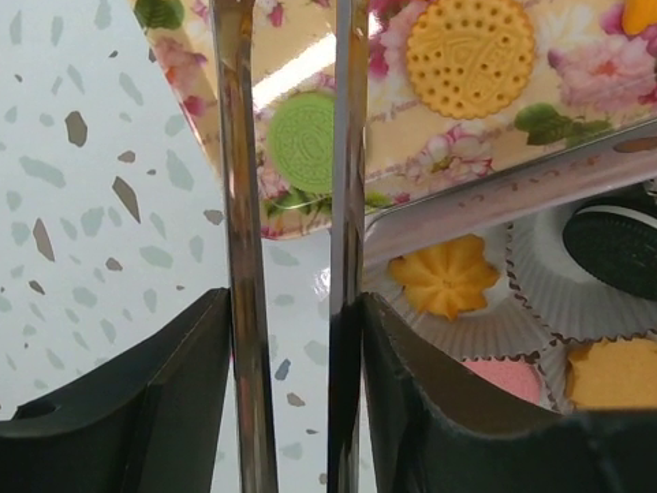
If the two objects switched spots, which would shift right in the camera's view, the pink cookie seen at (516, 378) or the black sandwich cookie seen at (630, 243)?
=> The pink cookie.
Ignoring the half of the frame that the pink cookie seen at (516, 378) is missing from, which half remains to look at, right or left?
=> Right.
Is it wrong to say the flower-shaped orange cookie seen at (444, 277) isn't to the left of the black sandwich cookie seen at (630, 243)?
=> Yes.
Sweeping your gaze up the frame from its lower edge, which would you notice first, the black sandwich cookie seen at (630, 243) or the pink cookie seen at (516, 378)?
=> The pink cookie.
